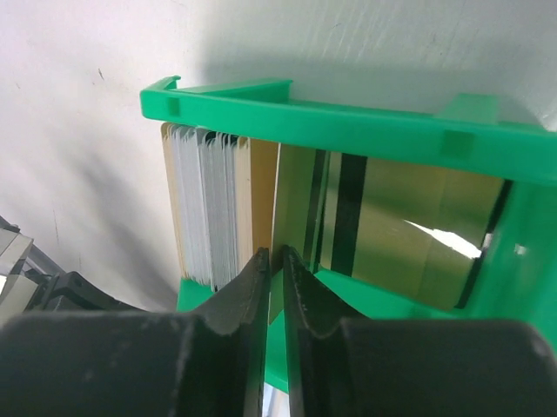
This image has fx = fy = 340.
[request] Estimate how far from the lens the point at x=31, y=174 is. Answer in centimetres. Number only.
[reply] 36.5
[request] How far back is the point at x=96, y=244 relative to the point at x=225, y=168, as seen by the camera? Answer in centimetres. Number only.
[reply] 21.9
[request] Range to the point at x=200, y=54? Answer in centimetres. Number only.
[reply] 19.9
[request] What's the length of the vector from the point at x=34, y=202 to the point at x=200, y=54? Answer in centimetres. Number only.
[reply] 31.3
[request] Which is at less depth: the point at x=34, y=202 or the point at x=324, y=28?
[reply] point at x=324, y=28
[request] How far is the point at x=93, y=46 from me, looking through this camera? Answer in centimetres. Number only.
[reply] 24.2
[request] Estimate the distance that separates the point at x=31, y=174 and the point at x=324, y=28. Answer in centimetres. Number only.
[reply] 35.7
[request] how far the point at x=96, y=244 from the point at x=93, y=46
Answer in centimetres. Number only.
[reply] 19.7
